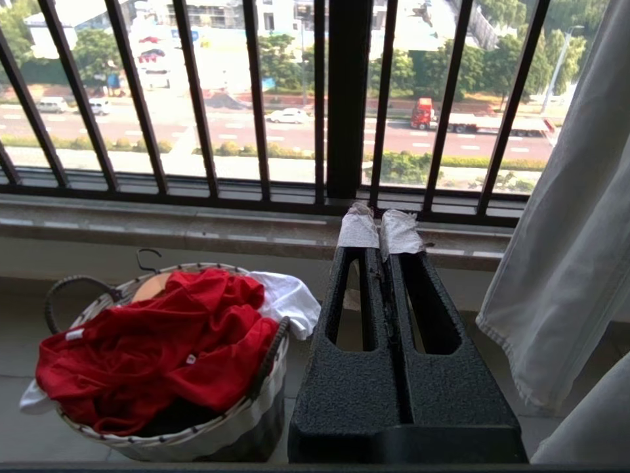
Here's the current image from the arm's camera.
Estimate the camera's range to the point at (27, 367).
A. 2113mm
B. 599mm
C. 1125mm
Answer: C.
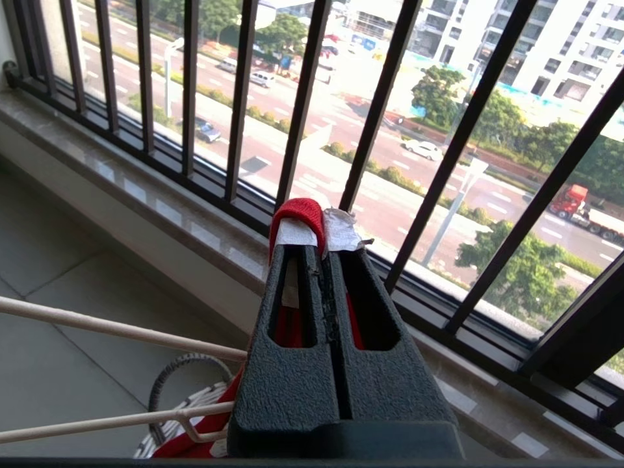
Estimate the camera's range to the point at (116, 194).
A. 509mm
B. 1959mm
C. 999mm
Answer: C.
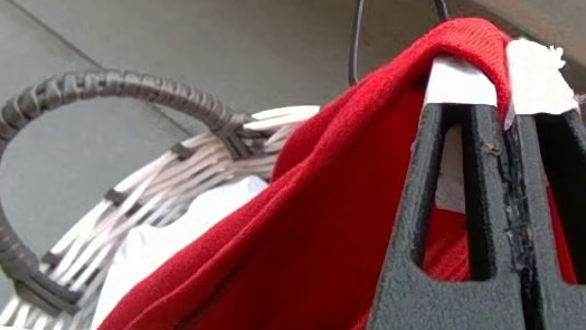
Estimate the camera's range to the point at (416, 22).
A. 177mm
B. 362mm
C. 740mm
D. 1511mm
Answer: C.
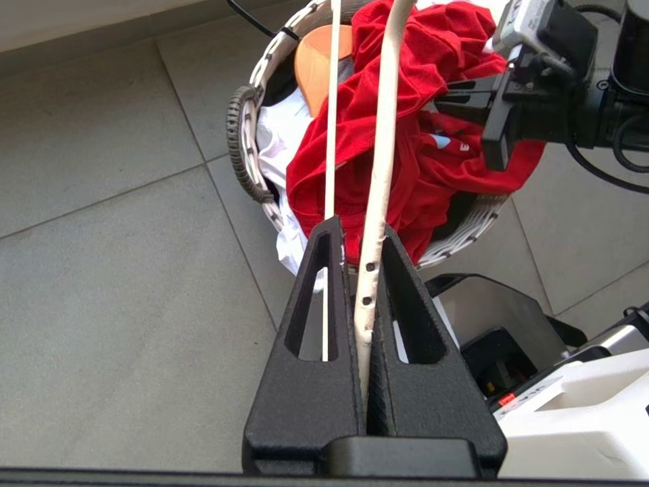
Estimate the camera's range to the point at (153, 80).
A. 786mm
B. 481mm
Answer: A.
